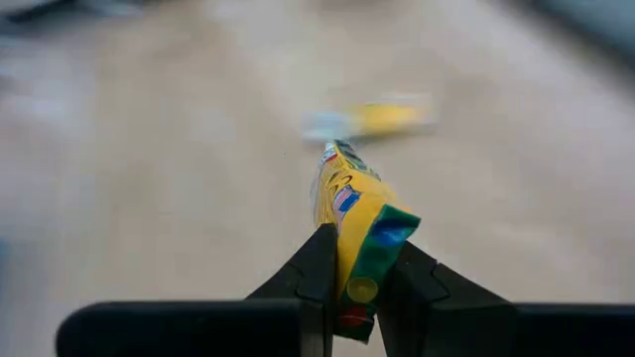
[request] Identify whichever of the pack at (342, 188) and point (439, 147) lies farther from the camera.
[reply] point (439, 147)
[request] Depth of point (463, 256) from the viewer? (in inches)
[reply] 8.8
[request] Now determine: point (333, 102) or point (87, 50), which is farther from the camera?
[reply] point (87, 50)
[request] how far apart the pack at (342, 188) and point (333, 102)
(in inches)
[reply] 9.3
[request] Guess how far point (224, 103) is from the lens. (in inches)
[reply] 13.8
[request] What's the as-the-crow-flies distance from point (224, 103) to point (463, 256)? (in inches)
[reply] 10.9
[request] What distance separates point (519, 296) from the camera? (in inches)
[reply] 8.0
